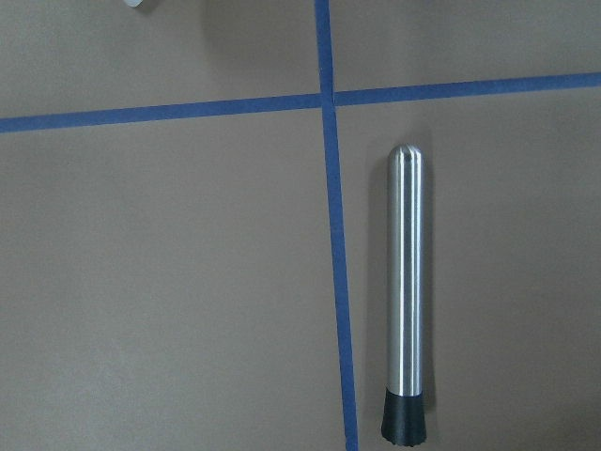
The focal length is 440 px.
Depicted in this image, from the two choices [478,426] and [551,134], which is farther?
[478,426]

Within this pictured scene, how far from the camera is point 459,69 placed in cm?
30.5

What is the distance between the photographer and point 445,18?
0.988ft

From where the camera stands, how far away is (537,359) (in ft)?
1.075

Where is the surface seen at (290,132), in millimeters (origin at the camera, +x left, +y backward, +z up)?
(7, -310, 68)

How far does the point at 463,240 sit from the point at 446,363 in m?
0.094

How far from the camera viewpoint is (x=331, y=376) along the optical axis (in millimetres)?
329

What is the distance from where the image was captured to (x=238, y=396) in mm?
331

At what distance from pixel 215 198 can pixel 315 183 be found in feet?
0.238

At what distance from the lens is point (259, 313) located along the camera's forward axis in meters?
0.324

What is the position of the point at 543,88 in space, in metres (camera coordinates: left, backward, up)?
(-0.170, -0.306, 0.098)

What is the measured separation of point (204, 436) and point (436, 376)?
0.599 feet

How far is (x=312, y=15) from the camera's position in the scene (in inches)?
11.85

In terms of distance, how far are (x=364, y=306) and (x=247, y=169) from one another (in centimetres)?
13.2

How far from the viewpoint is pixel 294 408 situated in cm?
33.2

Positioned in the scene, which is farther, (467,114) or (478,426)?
(478,426)

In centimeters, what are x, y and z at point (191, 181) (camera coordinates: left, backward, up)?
(7.9, -31.4, 3.3)

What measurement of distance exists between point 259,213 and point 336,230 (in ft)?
0.187

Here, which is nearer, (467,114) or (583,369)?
(467,114)

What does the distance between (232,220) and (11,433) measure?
240mm

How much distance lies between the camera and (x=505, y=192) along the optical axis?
0.314 meters
